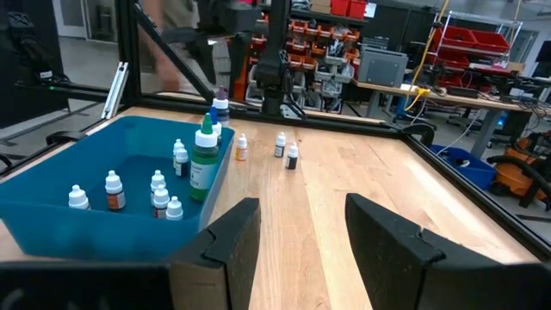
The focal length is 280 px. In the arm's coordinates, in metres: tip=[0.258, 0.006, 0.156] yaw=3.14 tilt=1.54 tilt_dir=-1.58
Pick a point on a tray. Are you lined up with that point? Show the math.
Tray: at (52, 225)
Spot straight below the gripper: below the image
Offset right in the image ≈ -0.185 m
Offset up in the image ≈ 0.096 m
Image right, in the arm's axes = (cos(yaw), sin(yaw)) = (cos(3.14), sin(3.14)) = (-1.000, 0.002)
Image up, in the arm's axes = (-sin(yaw), cos(yaw)) = (-0.002, -1.000)
Move = offset right × image right + offset up × image up = -0.185 × (-1.000, 0.002) + 0.096 × (-0.002, -1.000) = (0.185, -0.096) m
Goal = tip + move = (0.258, 0.006) + (0.185, -0.096) = (0.443, -0.090) m
Distance to move = √(0.185² + (-0.096)²) = 0.208 m
Lined up (within 0.02 m)? 0.208 ≥ 0.02, so no
